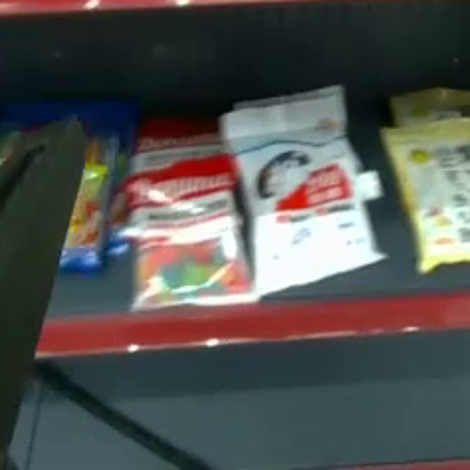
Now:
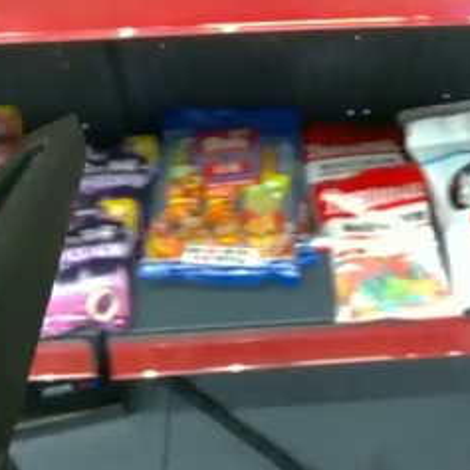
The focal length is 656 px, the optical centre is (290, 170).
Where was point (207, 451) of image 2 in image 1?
[70, 439]
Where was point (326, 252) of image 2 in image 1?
[132, 241]
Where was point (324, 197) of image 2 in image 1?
[133, 187]
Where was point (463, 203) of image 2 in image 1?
[268, 192]
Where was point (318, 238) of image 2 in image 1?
[127, 227]
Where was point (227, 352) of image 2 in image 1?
hidden
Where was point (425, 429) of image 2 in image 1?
[290, 417]
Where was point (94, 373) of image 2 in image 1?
out of view
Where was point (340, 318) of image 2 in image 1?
[136, 304]
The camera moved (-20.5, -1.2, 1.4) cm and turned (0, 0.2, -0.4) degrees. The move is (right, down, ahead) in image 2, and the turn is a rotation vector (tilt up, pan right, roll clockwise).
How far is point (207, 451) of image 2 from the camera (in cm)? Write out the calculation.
Same point in image 1: (70, 439)
Lens distortion: small
With the camera's turn undone = (70, 439) rotated by (0, -0.2, 0.4) degrees = (66, 438)
Disparity in x = 66 − 207 = -141 px
Pixels from centre = 66 − 290 = -224 px
Depth = (focal length × move right − pixels from centre × move ahead) / disparity = (656 × (-20.5) − (-224) × 1.4) / (-141) = (-13448 − (-313.6)) / (-141) = -13134.4 / (-141) = 93.2 cm
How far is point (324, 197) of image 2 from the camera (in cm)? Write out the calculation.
Same point in image 1: (133, 187)
Lens distortion: small
With the camera's turn undone = (133, 187) rotated by (0, -0.2, 0.4) degrees = (130, 186)
Disparity in x = 130 − 324 = -194 px
Pixels from centre = 130 − 290 = -160 px
Depth = (focal length × move right − pixels from centre × move ahead) / disparity = (656 × (-20.5) − (-160) × 1.4) / (-194) = (-13448 − (-224)) / (-194) = -13224 / (-194) = 68.2 cm
